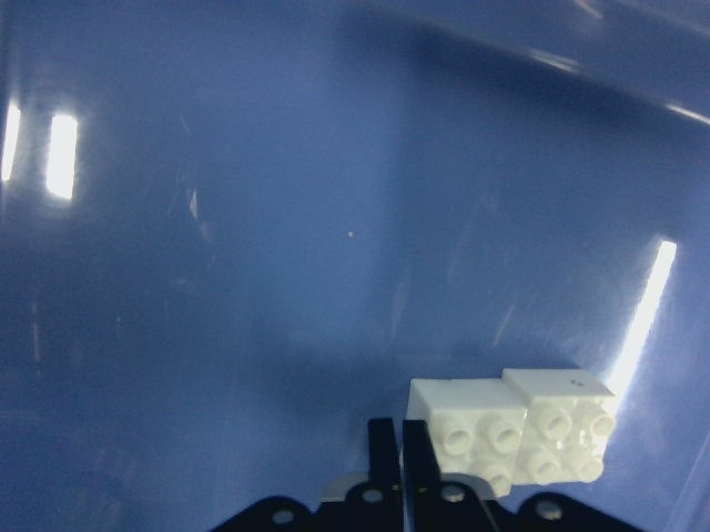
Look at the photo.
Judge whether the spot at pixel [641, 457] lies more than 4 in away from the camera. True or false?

true

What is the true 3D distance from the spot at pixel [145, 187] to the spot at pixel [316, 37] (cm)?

5.9 cm

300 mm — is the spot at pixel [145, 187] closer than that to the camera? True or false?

true

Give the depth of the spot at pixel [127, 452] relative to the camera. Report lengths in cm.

Approximately 15.3 cm.

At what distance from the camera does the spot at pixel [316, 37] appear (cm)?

13.4 cm, roughly.

